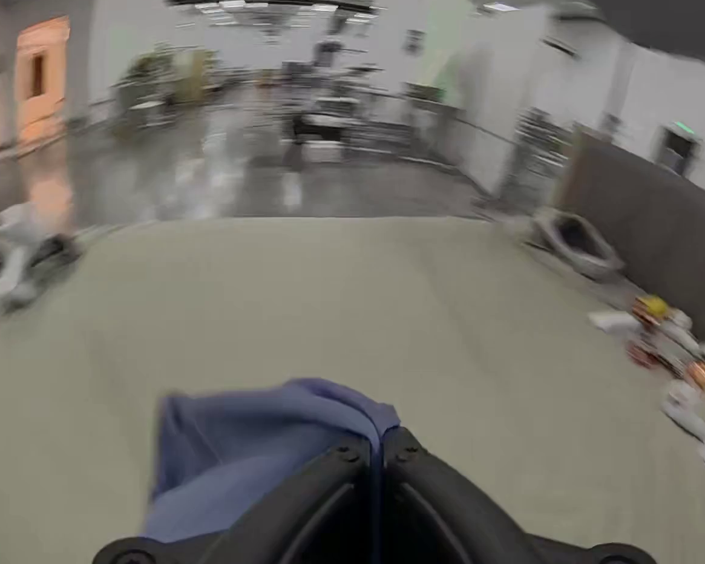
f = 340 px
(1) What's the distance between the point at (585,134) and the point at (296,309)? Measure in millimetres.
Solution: Best guess: 1026 mm.
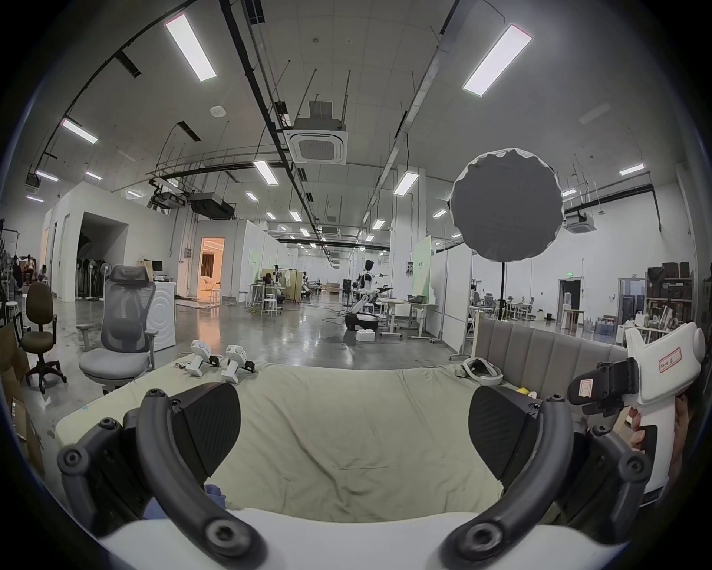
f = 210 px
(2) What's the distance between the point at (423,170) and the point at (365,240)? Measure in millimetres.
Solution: Best guess: 3392 mm.
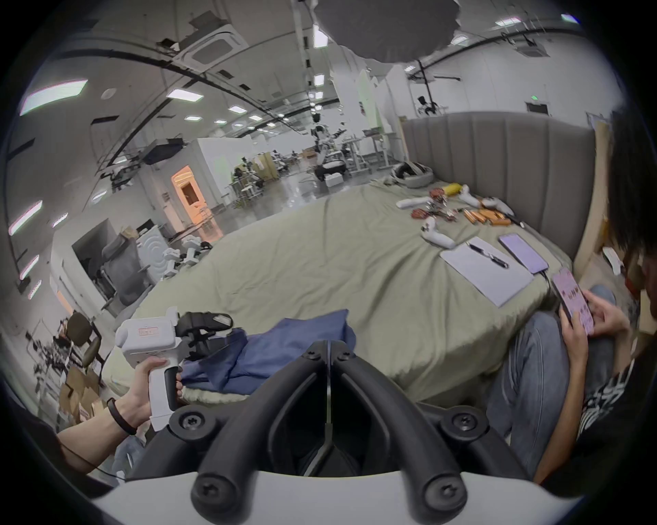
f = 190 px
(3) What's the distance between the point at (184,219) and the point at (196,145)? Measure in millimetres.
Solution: Best guess: 2919 mm.
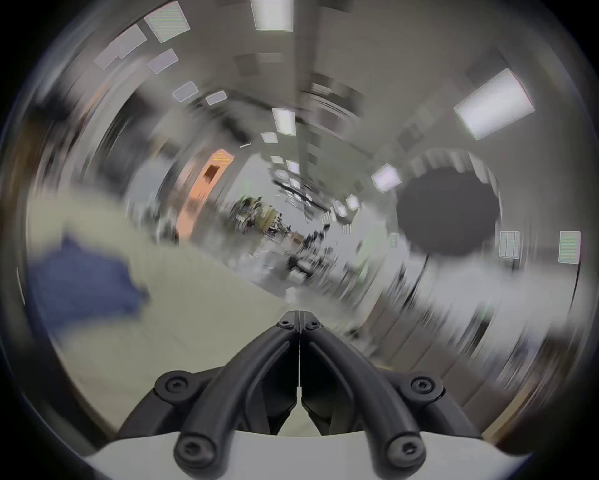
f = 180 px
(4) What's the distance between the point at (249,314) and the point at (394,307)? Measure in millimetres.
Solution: Best guess: 813 mm.
